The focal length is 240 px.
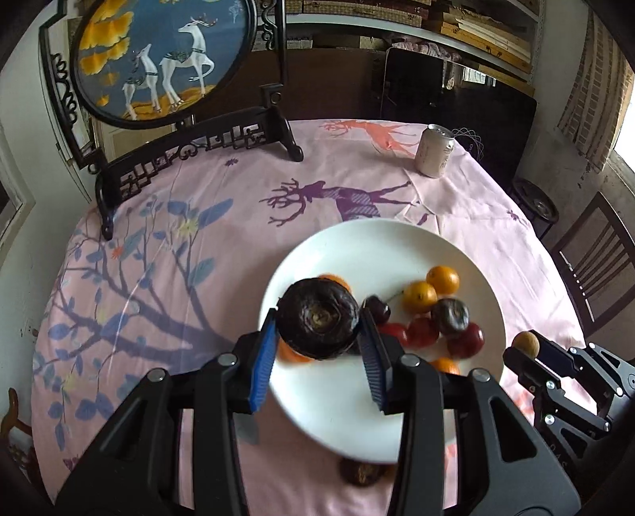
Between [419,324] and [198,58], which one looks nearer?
[419,324]

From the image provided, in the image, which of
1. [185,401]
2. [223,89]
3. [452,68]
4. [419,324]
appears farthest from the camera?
[452,68]

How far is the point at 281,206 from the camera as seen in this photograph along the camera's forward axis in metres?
0.34

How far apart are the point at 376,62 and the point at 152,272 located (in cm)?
108.4

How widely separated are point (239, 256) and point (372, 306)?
0.16 meters

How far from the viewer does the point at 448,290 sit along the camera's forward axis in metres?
0.23

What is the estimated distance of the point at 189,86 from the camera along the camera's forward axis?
0.28 m

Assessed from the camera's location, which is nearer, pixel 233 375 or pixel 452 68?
pixel 233 375

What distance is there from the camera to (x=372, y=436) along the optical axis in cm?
15.9

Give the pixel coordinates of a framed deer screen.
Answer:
(158, 59)

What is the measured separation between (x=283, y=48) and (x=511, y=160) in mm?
1462

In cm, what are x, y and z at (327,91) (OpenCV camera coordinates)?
(4.1, -69.5, 89.6)

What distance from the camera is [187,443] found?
15.1 centimetres

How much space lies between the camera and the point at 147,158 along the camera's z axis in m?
0.32

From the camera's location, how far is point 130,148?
887 mm

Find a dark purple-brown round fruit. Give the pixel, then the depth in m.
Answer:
[317,333], 0.104 m

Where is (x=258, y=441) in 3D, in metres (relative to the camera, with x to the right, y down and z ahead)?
(-0.053, 0.169, 0.163)

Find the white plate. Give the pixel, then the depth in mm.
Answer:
[357, 246], 276 mm

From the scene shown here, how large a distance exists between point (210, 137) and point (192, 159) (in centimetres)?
8.5

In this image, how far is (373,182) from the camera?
0.38 metres
